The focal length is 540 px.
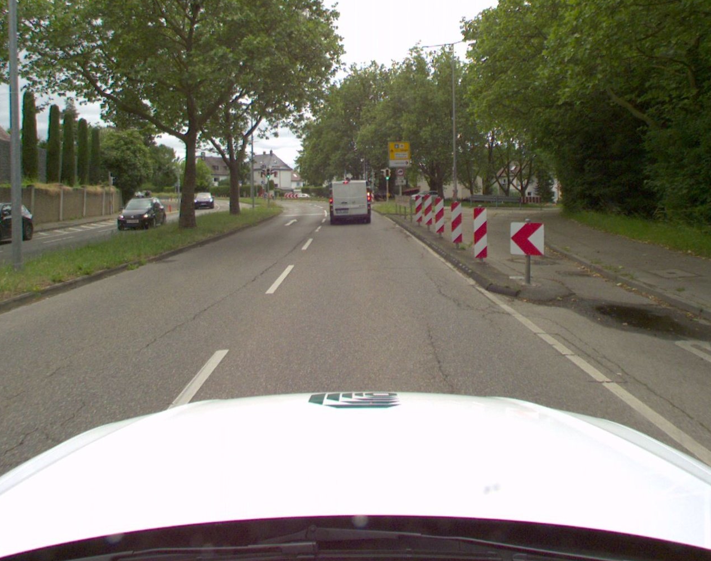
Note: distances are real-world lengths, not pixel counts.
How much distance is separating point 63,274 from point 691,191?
598 inches

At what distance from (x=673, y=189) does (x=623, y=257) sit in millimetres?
4438

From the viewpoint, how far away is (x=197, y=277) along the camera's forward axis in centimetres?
1007

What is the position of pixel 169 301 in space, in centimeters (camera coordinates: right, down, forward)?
(-272, 27, 795)

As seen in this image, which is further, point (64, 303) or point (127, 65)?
point (127, 65)

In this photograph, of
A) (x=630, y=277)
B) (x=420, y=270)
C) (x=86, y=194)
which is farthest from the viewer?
(x=86, y=194)

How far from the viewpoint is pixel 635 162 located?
21.7m

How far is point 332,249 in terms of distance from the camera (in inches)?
558

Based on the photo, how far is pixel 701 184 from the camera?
560 inches

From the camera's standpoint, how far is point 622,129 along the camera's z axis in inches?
838

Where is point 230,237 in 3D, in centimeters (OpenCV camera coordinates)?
(-459, -157, 1953)

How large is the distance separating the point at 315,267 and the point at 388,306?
406 centimetres

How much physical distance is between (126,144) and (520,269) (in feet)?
156

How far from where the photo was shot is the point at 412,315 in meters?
6.77

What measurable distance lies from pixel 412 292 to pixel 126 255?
7230mm

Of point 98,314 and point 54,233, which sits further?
point 54,233

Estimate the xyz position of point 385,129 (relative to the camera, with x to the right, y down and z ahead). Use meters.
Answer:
(2.97, -15.19, 53.57)

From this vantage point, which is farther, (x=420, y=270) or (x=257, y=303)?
(x=420, y=270)

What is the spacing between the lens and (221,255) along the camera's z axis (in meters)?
13.6

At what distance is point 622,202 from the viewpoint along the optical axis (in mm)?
22762

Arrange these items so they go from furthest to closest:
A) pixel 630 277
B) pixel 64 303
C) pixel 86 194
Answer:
pixel 86 194, pixel 630 277, pixel 64 303

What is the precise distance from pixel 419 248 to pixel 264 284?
19.2 feet

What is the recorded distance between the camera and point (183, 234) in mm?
17808
